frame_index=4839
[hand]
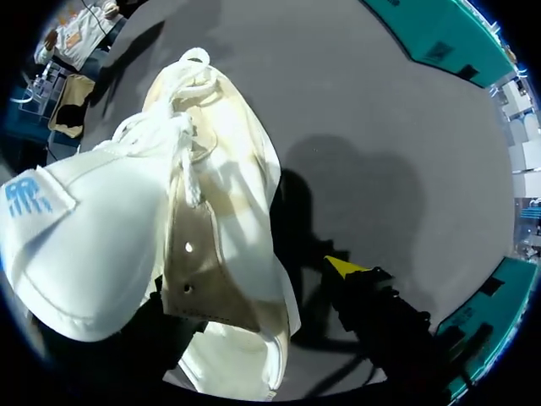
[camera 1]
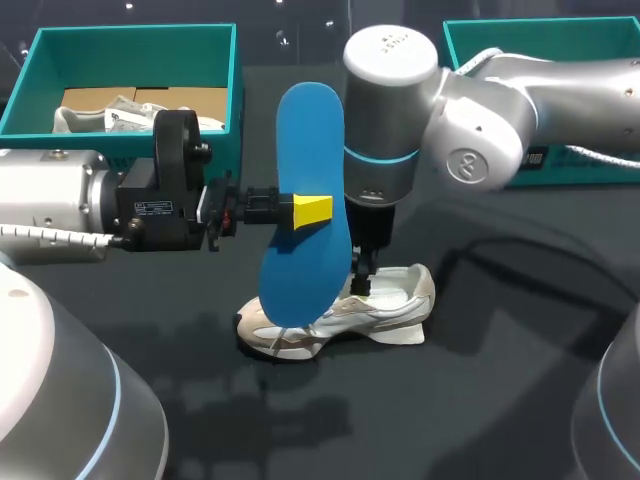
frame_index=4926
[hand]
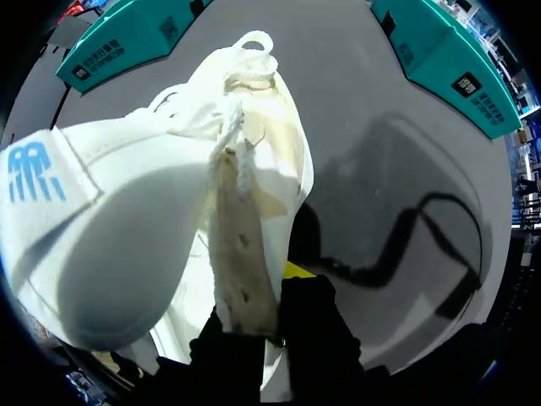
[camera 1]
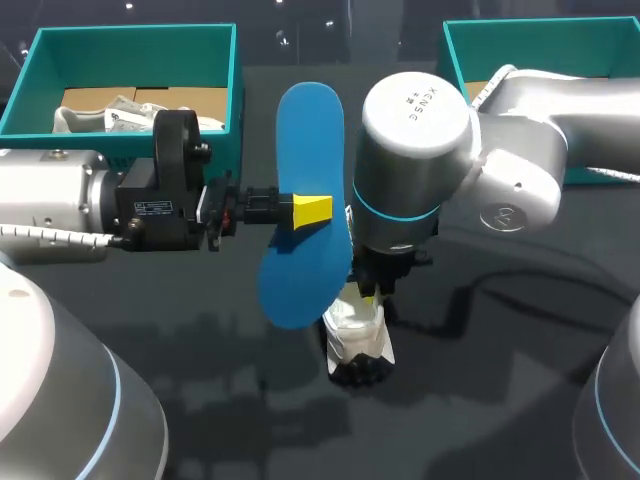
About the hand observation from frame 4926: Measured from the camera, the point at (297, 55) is 189 mm away.
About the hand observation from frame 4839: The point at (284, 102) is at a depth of 156 mm.
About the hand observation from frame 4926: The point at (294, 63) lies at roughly 188 mm from the camera.
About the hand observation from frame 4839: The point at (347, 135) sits 150 mm from the camera.
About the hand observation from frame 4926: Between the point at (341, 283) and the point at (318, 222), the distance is 72 mm.
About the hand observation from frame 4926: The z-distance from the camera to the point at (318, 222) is 170 mm.
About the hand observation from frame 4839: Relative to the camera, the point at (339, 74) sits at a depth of 151 mm.
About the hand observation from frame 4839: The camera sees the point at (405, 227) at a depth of 142 mm.
